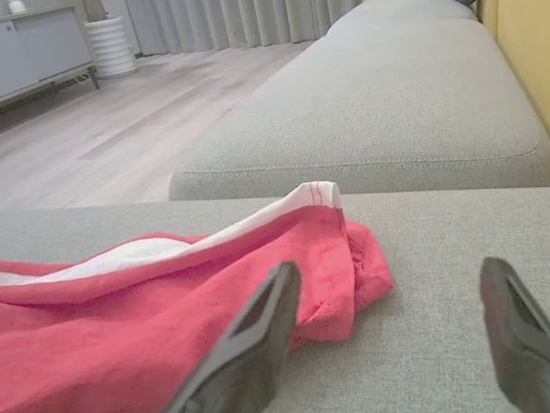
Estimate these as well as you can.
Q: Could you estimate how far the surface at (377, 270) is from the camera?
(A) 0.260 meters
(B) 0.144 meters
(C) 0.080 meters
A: (A)
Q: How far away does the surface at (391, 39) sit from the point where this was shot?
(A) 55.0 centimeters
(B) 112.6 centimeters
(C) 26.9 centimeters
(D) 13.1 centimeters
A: (B)
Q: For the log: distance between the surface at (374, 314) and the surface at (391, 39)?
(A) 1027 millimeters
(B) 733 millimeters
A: (A)
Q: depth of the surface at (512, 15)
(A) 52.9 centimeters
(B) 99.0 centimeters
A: (B)
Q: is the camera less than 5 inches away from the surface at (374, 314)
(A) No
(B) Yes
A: (A)
